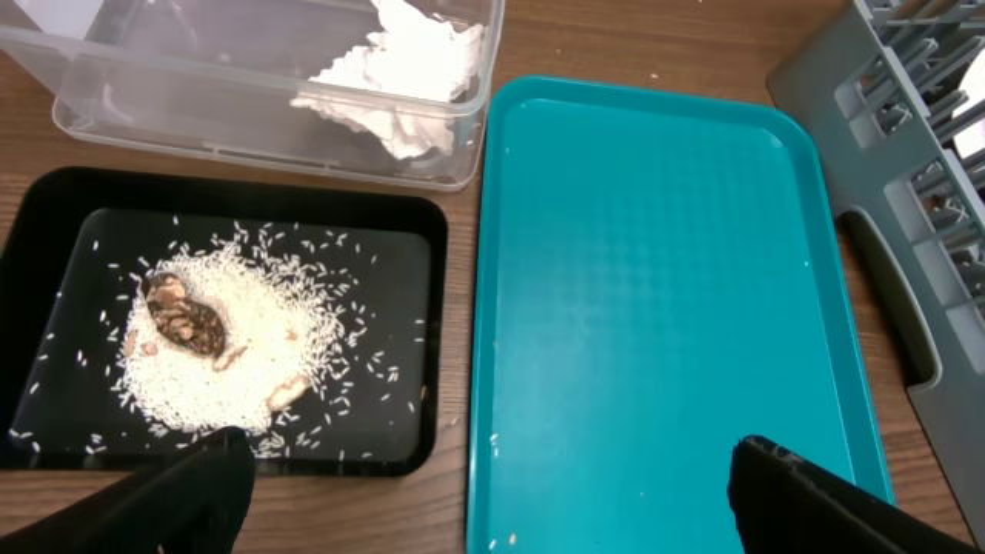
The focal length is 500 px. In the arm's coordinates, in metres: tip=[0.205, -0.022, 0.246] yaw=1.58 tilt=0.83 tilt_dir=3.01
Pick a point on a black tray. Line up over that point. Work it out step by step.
Black tray: pixel (86, 205)
Spot straight below the gripper: (432, 466)
Offset right in the image ≈ -0.249 m
Offset up in the image ≈ 0.167 m
Image right, in the arm's axes = (cos(yaw), sin(yaw)) = (cos(1.58), sin(1.58)) = (-0.009, 1.000)
Image up, in the arm's axes = (-sin(yaw), cos(yaw)) = (-1.000, -0.009)
Move = offset right × image right + offset up × image up = -0.249 × (-0.009, 1.000) + 0.167 × (-1.000, -0.009) = (-0.165, -0.251) m
New position = tip + move = (0.205, -0.022) + (-0.165, -0.251) = (0.040, -0.273) m
Distance to move = √((-0.165)² + (-0.251)²) = 0.300 m
Lined up already (within 0.02 m)? 0.300 ≥ 0.02, so no
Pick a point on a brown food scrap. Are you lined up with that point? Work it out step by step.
Brown food scrap: pixel (186, 320)
Spot straight below the gripper: (432, 466)
Offset right in the image ≈ -0.159 m
Offset up in the image ≈ 0.083 m
Image right, in the arm's axes = (cos(yaw), sin(yaw)) = (cos(1.58), sin(1.58)) = (-0.009, 1.000)
Image up, in the arm's axes = (-sin(yaw), cos(yaw)) = (-1.000, -0.009)
Move = offset right × image right + offset up × image up = -0.159 × (-0.009, 1.000) + 0.083 × (-1.000, -0.009) = (-0.082, -0.160) m
New position = tip + move = (0.205, -0.022) + (-0.082, -0.160) = (0.123, -0.182) m
Distance to move = √((-0.082)² + (-0.160)²) = 0.180 m
Lined up (within 0.02 m)? 0.180 ≥ 0.02, so no
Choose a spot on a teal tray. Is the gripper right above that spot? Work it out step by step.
Teal tray: pixel (668, 343)
Spot straight below the gripper: (432, 466)
Offset right in the image ≈ 0.174 m
Offset up in the image ≈ 0.089 m
Image right, in the arm's axes = (cos(yaw), sin(yaw)) = (cos(1.58), sin(1.58)) = (-0.009, 1.000)
Image up, in the arm's axes = (-sin(yaw), cos(yaw)) = (-1.000, -0.009)
Move = offset right × image right + offset up × image up = 0.174 × (-0.009, 1.000) + 0.089 × (-1.000, -0.009) = (-0.091, 0.173) m
New position = tip + move = (0.205, -0.022) + (-0.091, 0.173) = (0.114, 0.151) m
Distance to move = √((-0.091)² + 0.173²) = 0.195 m
Lined up (within 0.02 m)? 0.195 ≥ 0.02, so no
